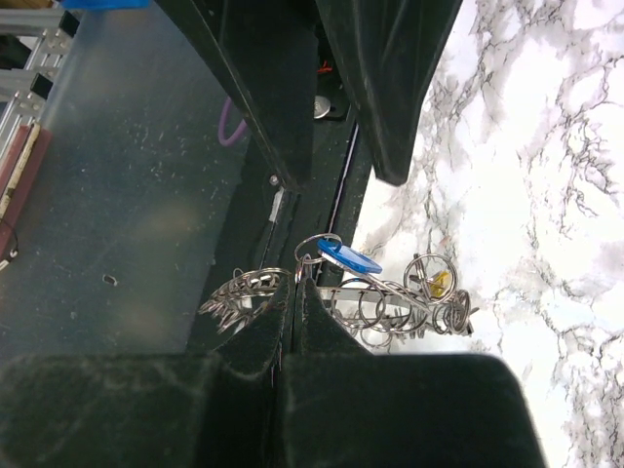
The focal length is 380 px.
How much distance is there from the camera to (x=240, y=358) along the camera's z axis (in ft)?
0.250

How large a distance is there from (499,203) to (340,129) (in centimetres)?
19.1

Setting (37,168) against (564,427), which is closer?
(564,427)

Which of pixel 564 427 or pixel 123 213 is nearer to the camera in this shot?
pixel 564 427

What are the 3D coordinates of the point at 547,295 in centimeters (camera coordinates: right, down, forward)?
(21.0, 5.4, 34.3)

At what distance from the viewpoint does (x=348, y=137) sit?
44.1 cm

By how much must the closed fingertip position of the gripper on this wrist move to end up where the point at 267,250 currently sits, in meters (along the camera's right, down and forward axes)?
(-0.046, -0.004, 0.280)

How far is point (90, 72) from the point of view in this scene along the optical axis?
0.590 metres

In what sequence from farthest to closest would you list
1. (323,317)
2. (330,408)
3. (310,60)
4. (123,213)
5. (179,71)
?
1. (179,71)
2. (123,213)
3. (310,60)
4. (323,317)
5. (330,408)

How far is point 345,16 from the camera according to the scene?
4.00 inches

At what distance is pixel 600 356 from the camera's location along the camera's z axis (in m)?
0.320

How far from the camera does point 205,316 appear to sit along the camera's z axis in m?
0.428

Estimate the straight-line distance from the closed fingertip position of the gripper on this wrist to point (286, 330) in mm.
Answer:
54

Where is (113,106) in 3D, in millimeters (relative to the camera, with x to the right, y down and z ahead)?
(-295, -189, 556)

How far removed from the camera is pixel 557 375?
32.5 centimetres

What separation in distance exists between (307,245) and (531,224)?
0.223m

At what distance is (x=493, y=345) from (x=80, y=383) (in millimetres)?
371

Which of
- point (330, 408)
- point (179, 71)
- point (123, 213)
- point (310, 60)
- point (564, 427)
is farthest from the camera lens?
point (179, 71)

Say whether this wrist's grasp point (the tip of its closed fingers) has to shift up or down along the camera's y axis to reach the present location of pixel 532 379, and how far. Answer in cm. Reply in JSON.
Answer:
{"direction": "down", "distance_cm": 10.5}

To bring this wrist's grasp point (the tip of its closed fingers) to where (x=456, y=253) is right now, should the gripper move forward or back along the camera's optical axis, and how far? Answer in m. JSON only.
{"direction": "forward", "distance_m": 0.225}

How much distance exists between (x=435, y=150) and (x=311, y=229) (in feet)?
0.516

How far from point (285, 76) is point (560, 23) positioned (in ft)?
1.332

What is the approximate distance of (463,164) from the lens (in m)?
0.395

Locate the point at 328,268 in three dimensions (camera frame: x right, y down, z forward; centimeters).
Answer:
(1.4, 3.5, 40.9)

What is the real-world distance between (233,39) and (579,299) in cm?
35.4

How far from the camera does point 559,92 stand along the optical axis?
0.386 meters

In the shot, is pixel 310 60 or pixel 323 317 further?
pixel 310 60
